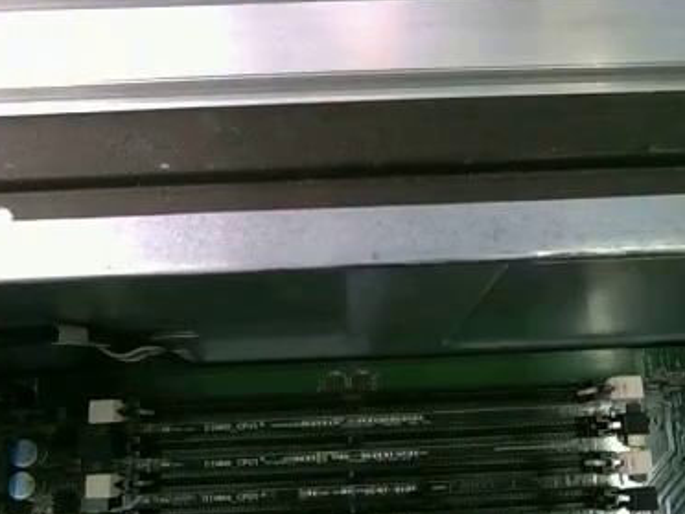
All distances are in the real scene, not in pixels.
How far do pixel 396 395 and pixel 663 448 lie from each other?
8.2 centimetres

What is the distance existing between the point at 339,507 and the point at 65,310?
9.8cm

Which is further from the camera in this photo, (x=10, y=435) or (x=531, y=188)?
(x=10, y=435)

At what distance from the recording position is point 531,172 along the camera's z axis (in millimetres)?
80

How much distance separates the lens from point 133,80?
27.2cm

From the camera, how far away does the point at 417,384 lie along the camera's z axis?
0.221 meters

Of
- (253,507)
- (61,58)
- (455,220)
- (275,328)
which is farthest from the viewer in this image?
(61,58)

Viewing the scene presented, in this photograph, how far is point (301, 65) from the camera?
0.892 ft

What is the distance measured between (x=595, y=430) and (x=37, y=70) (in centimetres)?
23.0

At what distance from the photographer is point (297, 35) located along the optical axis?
10.83 inches

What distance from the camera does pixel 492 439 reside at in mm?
215

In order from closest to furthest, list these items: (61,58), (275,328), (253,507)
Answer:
(275,328) → (253,507) → (61,58)

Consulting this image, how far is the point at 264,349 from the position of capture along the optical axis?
21.1cm

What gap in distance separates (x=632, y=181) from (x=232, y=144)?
1.72 inches

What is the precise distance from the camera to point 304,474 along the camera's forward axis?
213 millimetres

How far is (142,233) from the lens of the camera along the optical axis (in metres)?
0.078

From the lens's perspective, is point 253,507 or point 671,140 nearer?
point 671,140

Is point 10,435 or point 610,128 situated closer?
point 610,128

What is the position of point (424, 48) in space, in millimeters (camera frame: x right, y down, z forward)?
(30, -77, 273)

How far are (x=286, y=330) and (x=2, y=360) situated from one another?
78mm

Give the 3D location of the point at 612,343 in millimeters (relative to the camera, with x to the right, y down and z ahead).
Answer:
(81, 26, 218)

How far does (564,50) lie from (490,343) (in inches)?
4.91

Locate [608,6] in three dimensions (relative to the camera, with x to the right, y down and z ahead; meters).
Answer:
(0.101, -0.095, 0.277)
